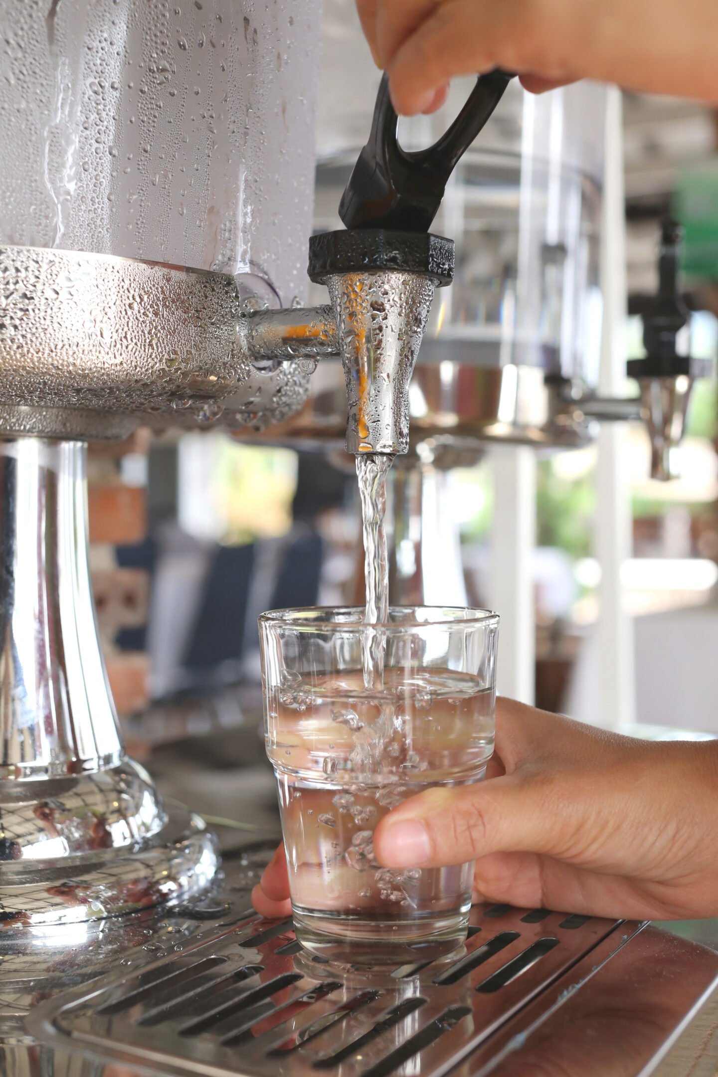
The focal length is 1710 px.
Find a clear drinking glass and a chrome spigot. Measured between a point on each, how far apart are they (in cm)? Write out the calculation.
Clear drinking glass: at (373, 765), depth ≈ 51.9 cm
Chrome spigot: at (393, 262), depth ≈ 49.8 cm
Difference in the image plane ≈ 14.9 cm
Depth difference = 51.9 - 49.8 = 2.1 cm
Distance = sqrt(difference in the image plane^2 + depth difference^2) = sqrt(14.9^2 + 2.1^2) = 15.0 cm
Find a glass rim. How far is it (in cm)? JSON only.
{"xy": [389, 625], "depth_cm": 51.2}
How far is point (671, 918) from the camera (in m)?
0.601
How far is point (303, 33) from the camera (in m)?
0.619
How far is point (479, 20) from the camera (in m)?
0.466
